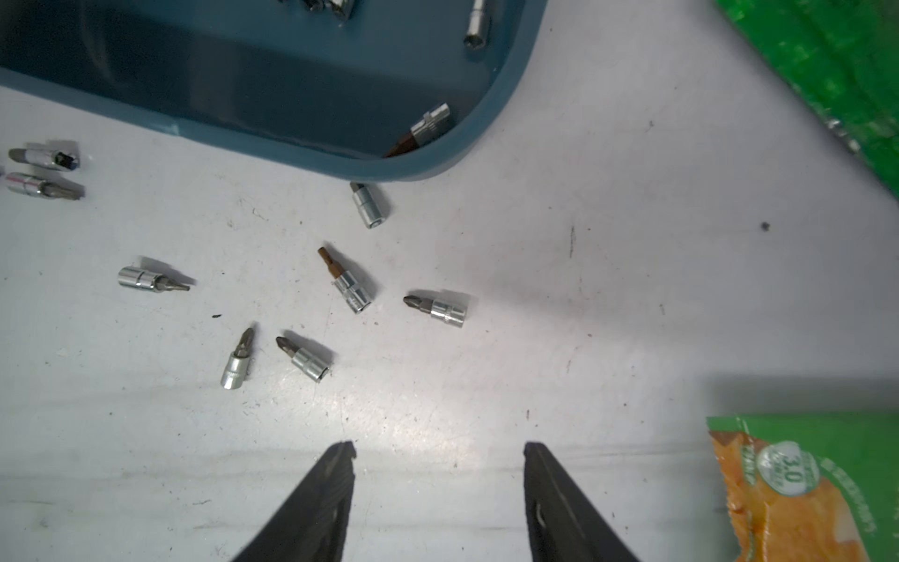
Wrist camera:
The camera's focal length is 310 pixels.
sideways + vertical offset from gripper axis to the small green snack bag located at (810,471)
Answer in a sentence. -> To center the small green snack bag located at (810,471) on the tool axis, the gripper moves 15.0 cm to the right and 3.4 cm down.
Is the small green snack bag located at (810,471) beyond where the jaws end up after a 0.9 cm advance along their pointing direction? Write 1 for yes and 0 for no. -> 1
